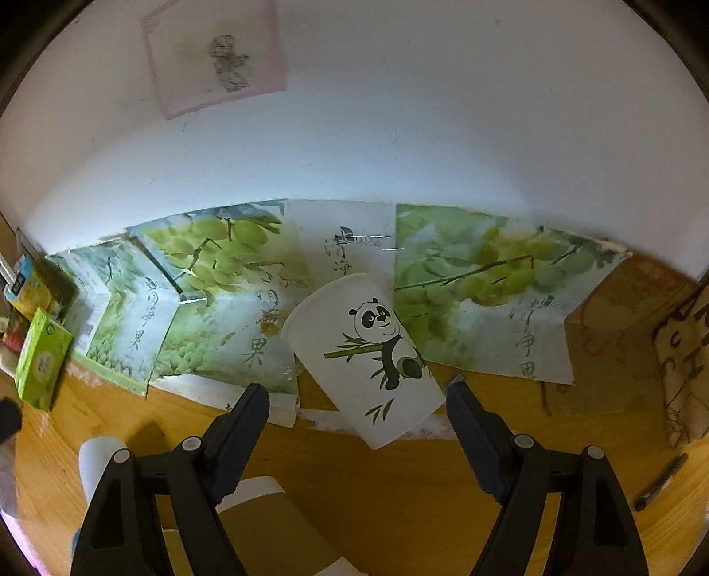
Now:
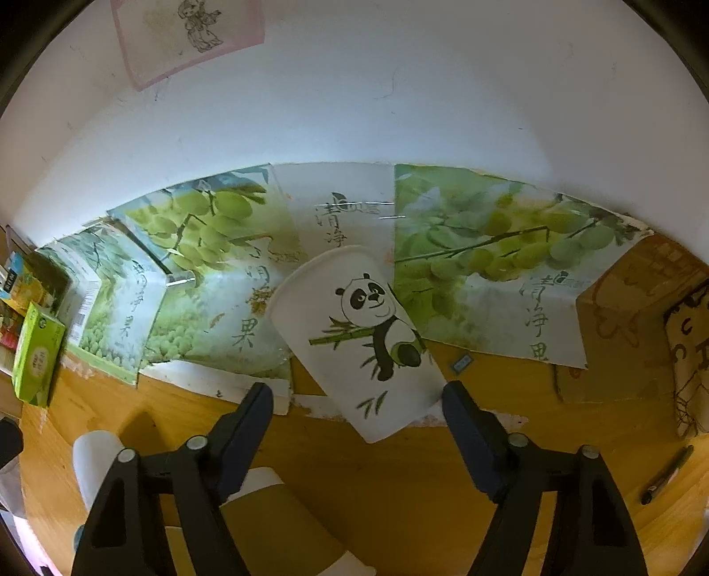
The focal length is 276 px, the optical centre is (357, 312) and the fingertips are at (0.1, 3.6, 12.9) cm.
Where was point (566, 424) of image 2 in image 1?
[554, 437]
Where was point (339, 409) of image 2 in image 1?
[345, 420]
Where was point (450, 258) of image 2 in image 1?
[445, 285]
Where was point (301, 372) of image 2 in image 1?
[308, 388]
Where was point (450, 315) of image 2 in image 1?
[445, 338]
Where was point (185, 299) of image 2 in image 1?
[197, 317]
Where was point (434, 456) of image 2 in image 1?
[429, 466]
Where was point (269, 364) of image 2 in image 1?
[277, 380]
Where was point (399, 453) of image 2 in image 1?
[396, 463]
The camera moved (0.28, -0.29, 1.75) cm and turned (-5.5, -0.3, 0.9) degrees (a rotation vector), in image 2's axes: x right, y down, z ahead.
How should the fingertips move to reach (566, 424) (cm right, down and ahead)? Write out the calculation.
In image 1: (554, 437)
Lens distortion: too large to triangulate
Depth by eye ≈ 13.9 cm
Right of the camera ≈ 14.6 cm
Down from the camera ≈ 7.8 cm
Offset = (right, down, depth) − fingertips = (14.6, 7.8, 13.9) − (0.1, 3.6, 12.9) = (14.5, 4.2, 1.0) cm
If I closed now, would that point be between the fingertips? no
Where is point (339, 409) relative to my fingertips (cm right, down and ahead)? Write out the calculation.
In image 1: (345, 420)
Lens distortion: too large to triangulate
Depth by eye ≈ 12.0 cm
Right of the camera ≈ -0.8 cm
Down from the camera ≈ 4.4 cm
Offset = (right, down, depth) − fingertips = (-0.8, 4.4, 12.0) − (0.1, 3.6, 12.9) = (-0.9, 0.8, -0.9) cm
If I closed now, would that point be between the fingertips? yes
